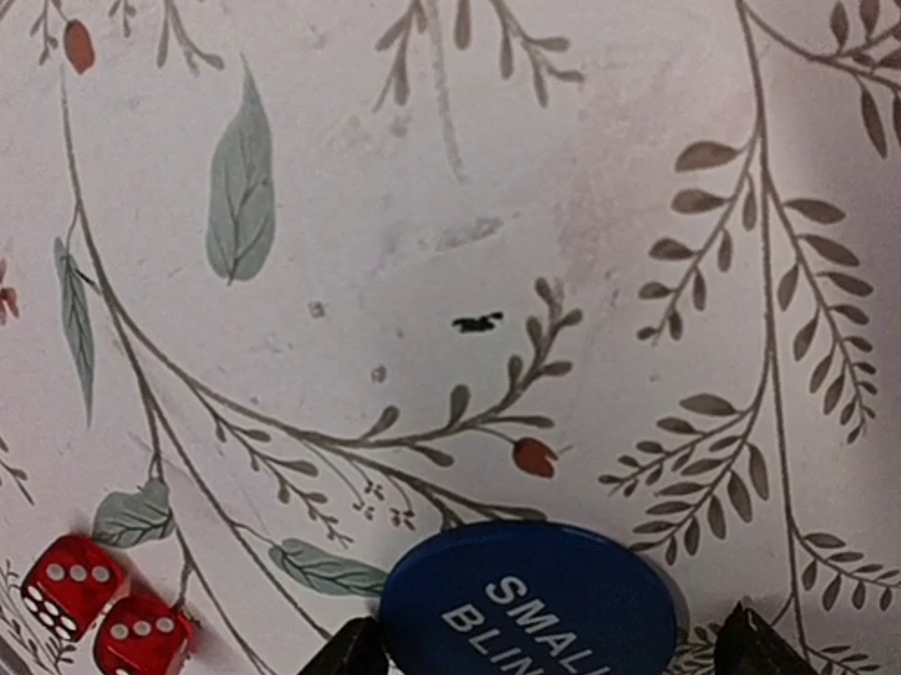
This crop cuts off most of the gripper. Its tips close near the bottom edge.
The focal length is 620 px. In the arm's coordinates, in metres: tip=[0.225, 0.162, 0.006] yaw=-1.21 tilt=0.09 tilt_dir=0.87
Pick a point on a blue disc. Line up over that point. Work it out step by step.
Blue disc: at (533, 623)
Going straight down, the gripper lands at: (551, 646)
Offset right in the image ≈ -0.003 m
Offset up in the image ≈ 0.007 m
Image right, in the arm's axes = (cos(yaw), sin(yaw)) = (cos(-1.21), sin(-1.21)) = (0.353, -0.936)
Image up, in the arm's axes = (-sin(yaw), cos(yaw)) = (0.936, 0.353)
Move = offset right × image right + offset up × image up = -0.003 × (0.353, -0.936) + 0.007 × (0.936, 0.353) = (0.005, 0.005) m
Target = tip + move = (0.225, 0.162) + (0.005, 0.005) = (0.230, 0.167) m
Distance to move = √(0.005² + 0.005²) = 0.007 m
Lined up before moving (within 0.02 m)? 0.007 < 0.02, so yes
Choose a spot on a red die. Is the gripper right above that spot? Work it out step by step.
Red die: at (76, 580)
Going straight down, the gripper lands at: (551, 646)
Offset right in the image ≈ -0.089 m
Offset up in the image ≈ 0.011 m
Image right, in the arm's axes = (cos(yaw), sin(yaw)) = (cos(-1.21), sin(-1.21)) = (0.353, -0.936)
Image up, in the arm's axes = (-sin(yaw), cos(yaw)) = (0.936, 0.353)
Move = offset right × image right + offset up × image up = -0.089 × (0.353, -0.936) + 0.011 × (0.936, 0.353) = (-0.021, 0.087) m
Target = tip + move = (0.225, 0.162) + (-0.021, 0.087) = (0.204, 0.249) m
Distance to move = √((-0.021)² + 0.087²) = 0.089 m
Lined up (within 0.02 m)? 0.089 ≥ 0.02, so no
